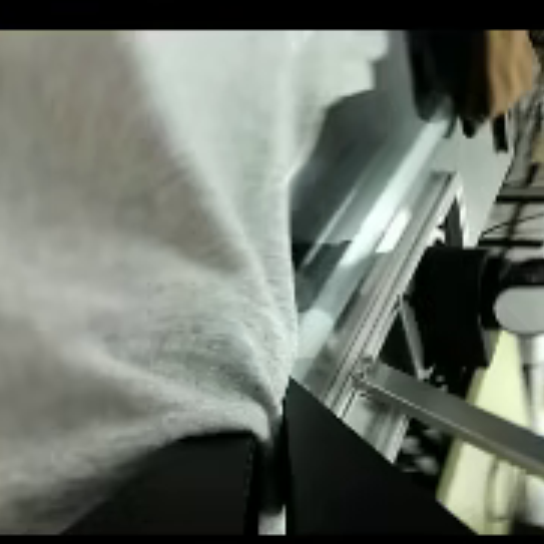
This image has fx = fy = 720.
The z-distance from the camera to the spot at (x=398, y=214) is 0.78 meters.
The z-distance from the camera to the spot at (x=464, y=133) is 0.95 meters.
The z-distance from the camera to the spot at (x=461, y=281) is 0.76 meters.
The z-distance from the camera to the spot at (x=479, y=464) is 0.99 meters.
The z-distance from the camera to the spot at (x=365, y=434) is 0.73 meters.
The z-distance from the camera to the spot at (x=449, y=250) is 0.79 meters.
